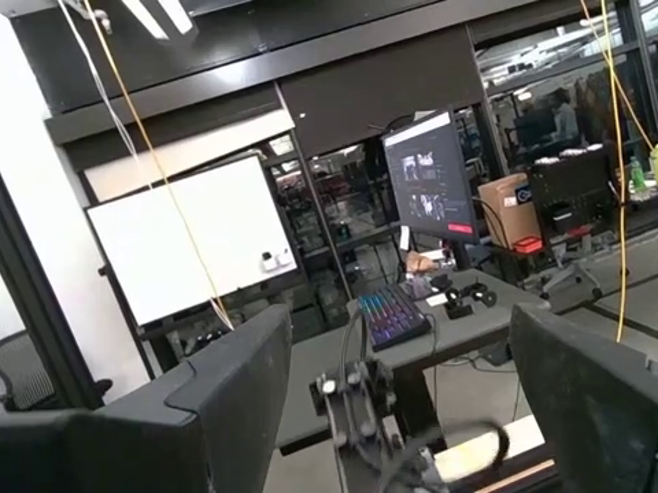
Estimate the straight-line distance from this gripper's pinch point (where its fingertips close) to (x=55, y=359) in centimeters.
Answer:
64.1

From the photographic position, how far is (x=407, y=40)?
11.756 feet

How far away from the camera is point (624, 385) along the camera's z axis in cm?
6.3

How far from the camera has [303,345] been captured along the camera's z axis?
157.4 centimetres

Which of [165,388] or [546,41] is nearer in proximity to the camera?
[165,388]

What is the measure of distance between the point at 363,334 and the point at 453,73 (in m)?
3.088

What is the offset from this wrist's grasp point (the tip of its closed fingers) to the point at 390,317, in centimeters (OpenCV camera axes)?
(15.3, 17.8, 112.2)

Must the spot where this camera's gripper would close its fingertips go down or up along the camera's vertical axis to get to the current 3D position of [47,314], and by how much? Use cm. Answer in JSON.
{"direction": "down", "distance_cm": 6.9}

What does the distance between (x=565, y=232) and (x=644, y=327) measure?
95.1cm

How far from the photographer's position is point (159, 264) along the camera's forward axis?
10.740 ft

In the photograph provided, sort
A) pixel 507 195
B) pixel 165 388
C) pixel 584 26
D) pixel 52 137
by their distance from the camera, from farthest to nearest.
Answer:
1. pixel 584 26
2. pixel 52 137
3. pixel 507 195
4. pixel 165 388

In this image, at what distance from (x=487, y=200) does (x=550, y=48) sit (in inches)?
89.51

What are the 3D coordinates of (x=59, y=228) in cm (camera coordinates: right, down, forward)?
(-188.8, -13.1, 330.2)

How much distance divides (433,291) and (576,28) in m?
3.791

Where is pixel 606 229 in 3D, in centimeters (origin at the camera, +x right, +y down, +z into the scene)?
(153.2, -9.5, 231.1)

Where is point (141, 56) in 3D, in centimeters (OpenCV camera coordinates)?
(-139.6, -143.0, 346.7)

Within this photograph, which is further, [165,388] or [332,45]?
[332,45]

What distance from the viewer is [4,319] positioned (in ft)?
10.898

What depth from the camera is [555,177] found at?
2.216 meters

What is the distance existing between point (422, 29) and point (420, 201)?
9.285 ft

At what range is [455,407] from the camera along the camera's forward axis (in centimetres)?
247.0

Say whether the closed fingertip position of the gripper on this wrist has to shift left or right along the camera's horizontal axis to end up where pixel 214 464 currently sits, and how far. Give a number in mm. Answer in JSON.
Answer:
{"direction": "left", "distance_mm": 36}

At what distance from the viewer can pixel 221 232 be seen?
10.809ft

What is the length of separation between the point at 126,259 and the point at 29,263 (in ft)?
9.334

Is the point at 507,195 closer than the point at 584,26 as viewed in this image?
Yes

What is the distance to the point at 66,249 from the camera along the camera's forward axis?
330.7 cm

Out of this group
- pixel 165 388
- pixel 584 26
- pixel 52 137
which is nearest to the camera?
pixel 165 388
